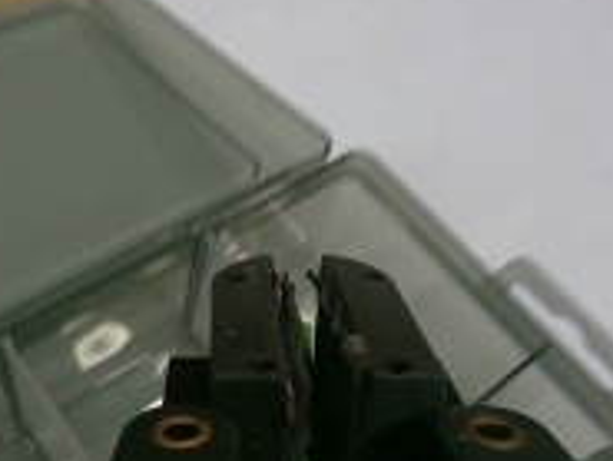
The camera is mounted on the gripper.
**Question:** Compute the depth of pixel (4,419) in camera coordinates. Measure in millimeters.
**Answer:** Pixel (4,419) sits about 158 mm away.

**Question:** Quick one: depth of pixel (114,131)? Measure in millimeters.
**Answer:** Looks like 213 mm.

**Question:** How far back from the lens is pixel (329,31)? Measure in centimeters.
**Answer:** Pixel (329,31) sits about 27.3 cm away.

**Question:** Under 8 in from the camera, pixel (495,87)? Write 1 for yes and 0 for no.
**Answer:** 0

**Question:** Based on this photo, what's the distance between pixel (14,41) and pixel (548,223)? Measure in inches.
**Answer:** Around 7.1 in.

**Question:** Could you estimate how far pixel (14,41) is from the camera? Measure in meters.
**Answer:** About 0.228 m.

